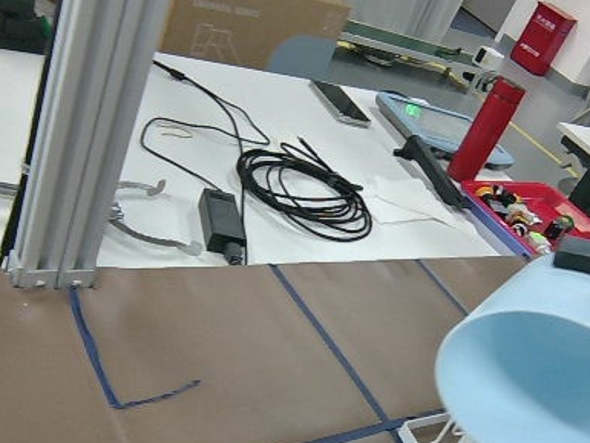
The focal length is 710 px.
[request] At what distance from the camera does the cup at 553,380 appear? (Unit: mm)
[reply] ~353 mm
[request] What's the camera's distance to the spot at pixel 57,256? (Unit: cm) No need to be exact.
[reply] ~62 cm
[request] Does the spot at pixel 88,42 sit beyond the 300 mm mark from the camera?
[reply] yes
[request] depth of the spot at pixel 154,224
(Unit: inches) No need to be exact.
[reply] ~36 in
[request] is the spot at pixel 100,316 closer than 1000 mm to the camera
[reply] yes
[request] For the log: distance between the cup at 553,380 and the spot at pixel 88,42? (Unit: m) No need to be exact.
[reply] ~0.38 m
